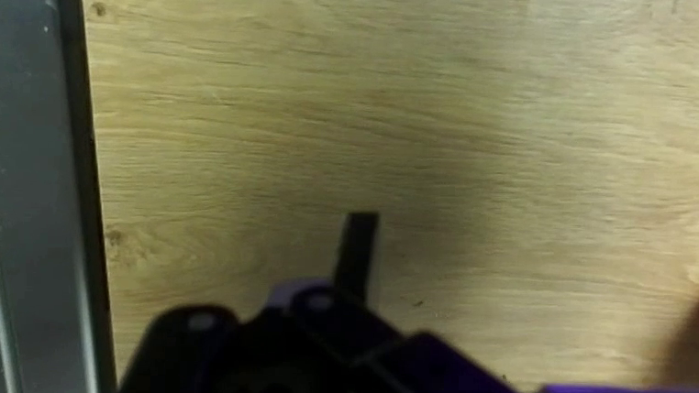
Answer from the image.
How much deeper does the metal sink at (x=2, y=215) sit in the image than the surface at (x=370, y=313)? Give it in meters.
about 0.276 metres
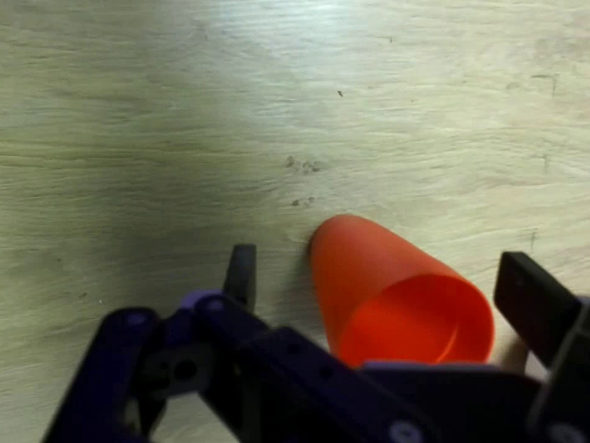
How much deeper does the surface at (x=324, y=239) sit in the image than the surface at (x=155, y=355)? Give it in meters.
about 0.214 metres
